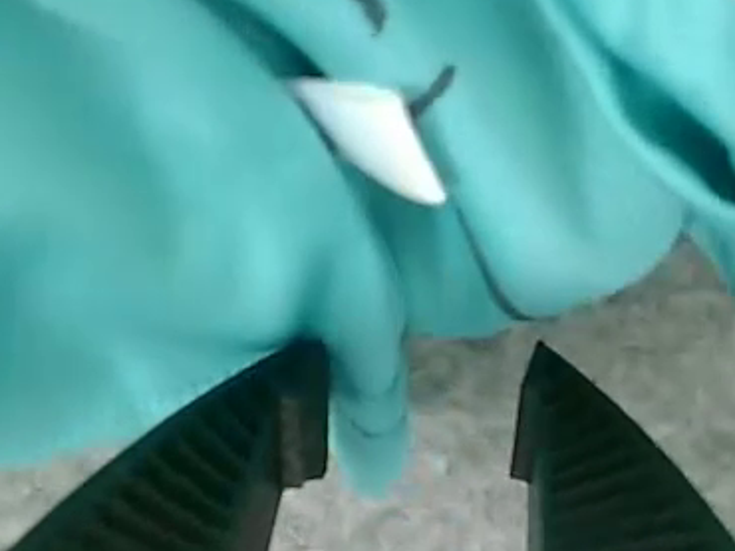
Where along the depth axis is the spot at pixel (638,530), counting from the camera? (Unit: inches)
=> 3.7 in
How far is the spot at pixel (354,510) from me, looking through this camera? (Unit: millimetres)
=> 156 mm
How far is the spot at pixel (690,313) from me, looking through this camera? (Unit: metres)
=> 0.129 m
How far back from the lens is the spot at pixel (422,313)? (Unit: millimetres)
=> 114 mm
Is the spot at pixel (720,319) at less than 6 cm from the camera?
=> No
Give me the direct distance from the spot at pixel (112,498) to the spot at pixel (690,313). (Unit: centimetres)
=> 8.2 cm
